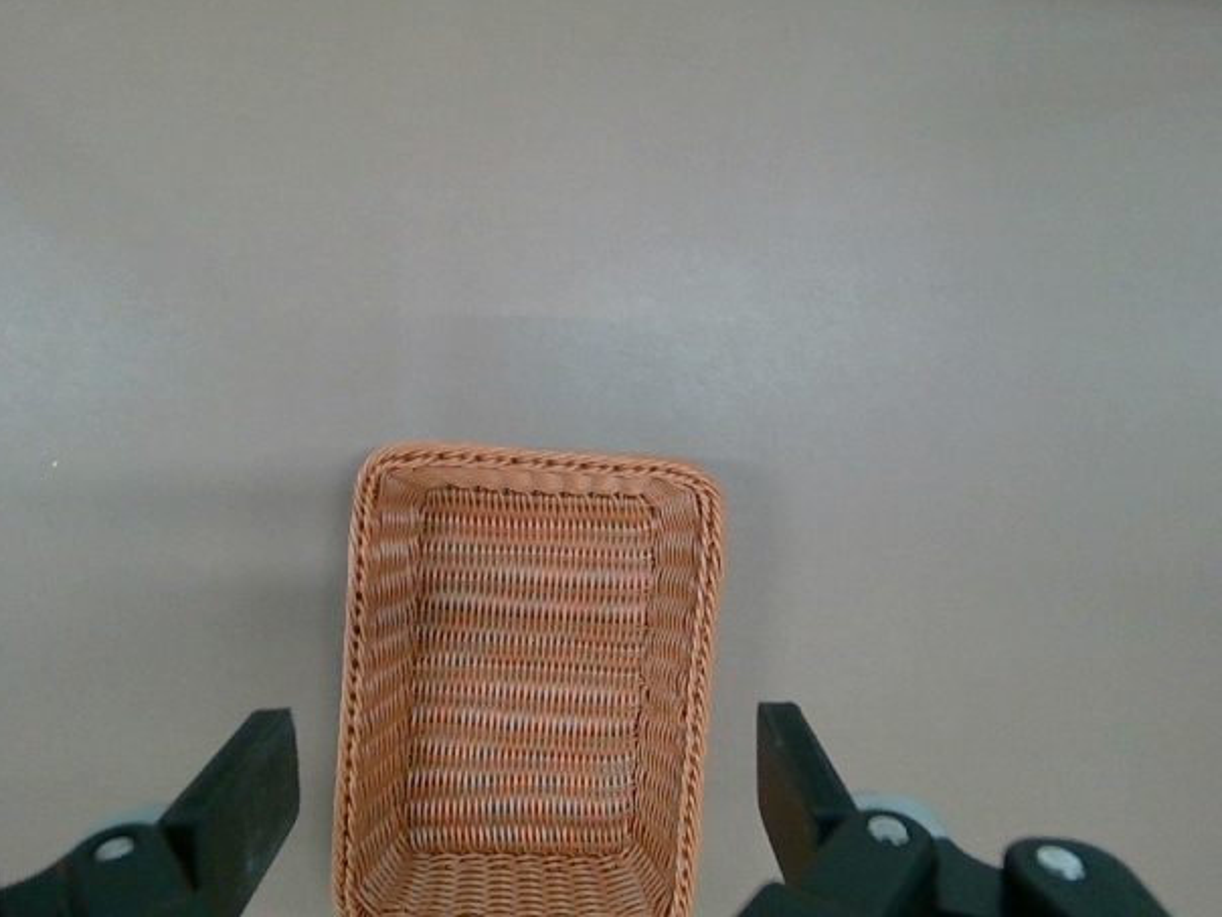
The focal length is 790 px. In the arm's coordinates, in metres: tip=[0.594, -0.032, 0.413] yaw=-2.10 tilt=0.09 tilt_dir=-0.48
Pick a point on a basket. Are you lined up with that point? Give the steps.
Basket: at (537, 588)
Where the gripper would land: (562, 502)
Offset right in the picture ~ -0.019 m
Offset up in the picture ~ -0.062 m
Picture right, in the arm's axes = (cos(yaw), sin(yaw)) = (cos(-2.10), sin(-2.10)) = (-0.505, -0.863)
Picture up, in the arm's axes = (-sin(yaw), cos(yaw)) = (0.863, -0.505)
Move = offset right * picture right + offset up * picture up = -0.019 * (-0.505, -0.863) + (-0.062) * (0.863, -0.505) = (-0.044, 0.048) m
Target = tip + move = (0.594, -0.032) + (-0.044, 0.048) = (0.550, 0.016) m
Distance to move = sqrt((-0.044)**2 + 0.048**2) = 0.065 m
Lined up (within 0.02 m)? 0.065 >= 0.02, so no
